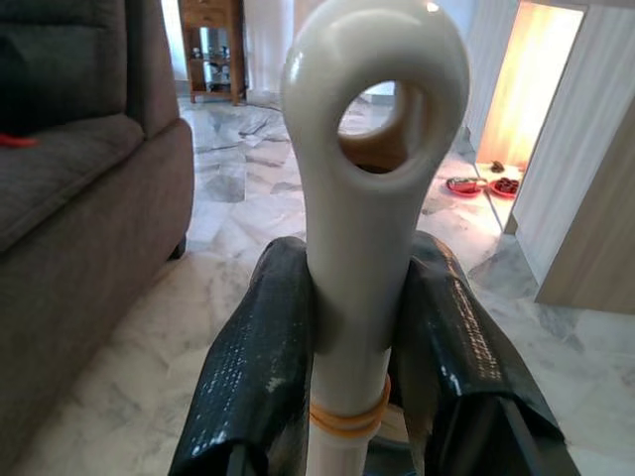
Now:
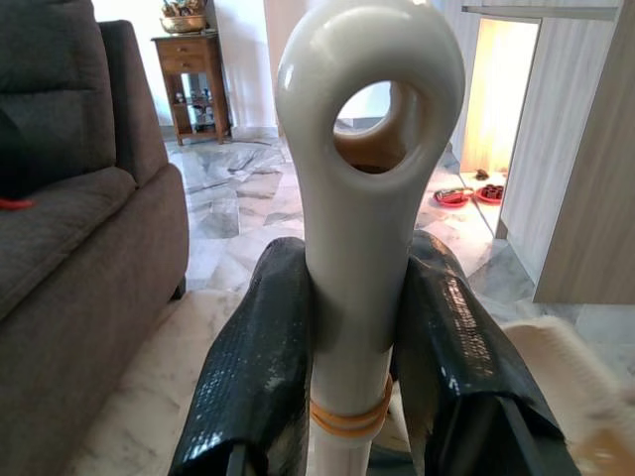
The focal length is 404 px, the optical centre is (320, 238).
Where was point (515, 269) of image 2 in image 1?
[520, 266]
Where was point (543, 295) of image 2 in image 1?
[545, 296]
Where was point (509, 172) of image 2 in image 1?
[528, 166]
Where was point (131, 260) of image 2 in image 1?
[132, 213]
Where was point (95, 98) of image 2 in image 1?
[109, 39]
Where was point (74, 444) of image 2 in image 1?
[61, 391]
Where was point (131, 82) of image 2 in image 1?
[148, 26]
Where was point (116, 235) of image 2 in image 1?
[119, 186]
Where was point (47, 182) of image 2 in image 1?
[51, 123]
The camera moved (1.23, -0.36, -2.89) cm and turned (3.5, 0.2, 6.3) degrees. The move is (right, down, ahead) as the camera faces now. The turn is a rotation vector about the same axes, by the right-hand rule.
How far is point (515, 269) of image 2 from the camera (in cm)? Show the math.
Match in image 1: (520, 266)
Lens distortion: small
With the camera's turn undone = (520, 266) rotated by (-3.5, -0.2, -6.3) degrees = (522, 269)
Parallax in x = 522 - 515 = 7 px, too small to triangulate
Depth ≈ 141.2 cm
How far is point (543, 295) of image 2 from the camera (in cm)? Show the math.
Match in image 1: (545, 296)
Lens distortion: small
With the camera's turn undone = (545, 296) rotated by (-3.5, -0.2, -6.3) degrees = (552, 296)
Parallax in x = 552 - 543 = 9 px, too small to triangulate
Depth ≈ 123.8 cm
